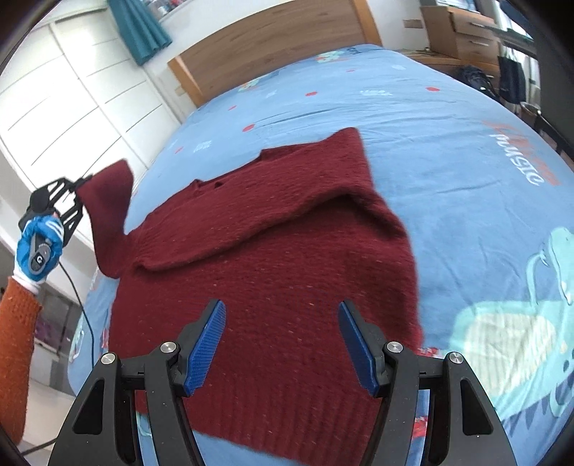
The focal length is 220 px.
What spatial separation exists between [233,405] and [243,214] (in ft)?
0.80

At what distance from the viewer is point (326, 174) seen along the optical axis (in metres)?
0.28

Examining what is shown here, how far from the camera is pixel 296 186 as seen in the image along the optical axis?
28.7cm

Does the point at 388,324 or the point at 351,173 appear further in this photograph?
the point at 351,173

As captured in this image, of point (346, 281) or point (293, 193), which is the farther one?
point (293, 193)

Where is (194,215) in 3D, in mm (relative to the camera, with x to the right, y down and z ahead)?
(-155, -51, 362)

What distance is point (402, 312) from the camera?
16.4 centimetres

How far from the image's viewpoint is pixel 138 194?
0.75 meters

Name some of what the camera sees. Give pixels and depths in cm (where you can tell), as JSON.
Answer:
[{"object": "dark red knitted sweater", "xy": [272, 258], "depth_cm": 26.3}, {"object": "sleeve", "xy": [107, 214]}, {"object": "blue bed sheet", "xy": [430, 143], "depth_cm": 29.3}, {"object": "black cable", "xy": [81, 305]}, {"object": "wooden headboard", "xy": [272, 47]}]

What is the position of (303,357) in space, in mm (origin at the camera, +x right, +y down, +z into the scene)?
(18, 104, 187)

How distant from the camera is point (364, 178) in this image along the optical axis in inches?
9.76

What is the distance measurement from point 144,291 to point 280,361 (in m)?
0.28

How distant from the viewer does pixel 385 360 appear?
7.1cm

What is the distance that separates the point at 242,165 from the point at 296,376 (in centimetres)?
42.2

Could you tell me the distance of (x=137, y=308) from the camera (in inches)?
12.57

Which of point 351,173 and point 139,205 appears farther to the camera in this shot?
point 139,205

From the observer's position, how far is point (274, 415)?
6.55 inches

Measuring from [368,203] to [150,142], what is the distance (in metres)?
1.73
